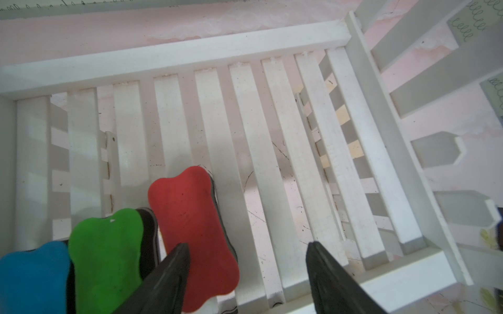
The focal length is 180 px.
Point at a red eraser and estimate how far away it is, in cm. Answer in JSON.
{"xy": [180, 196], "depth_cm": 10.5}
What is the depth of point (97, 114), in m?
0.133
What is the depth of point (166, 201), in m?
0.104
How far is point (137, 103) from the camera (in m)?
0.136
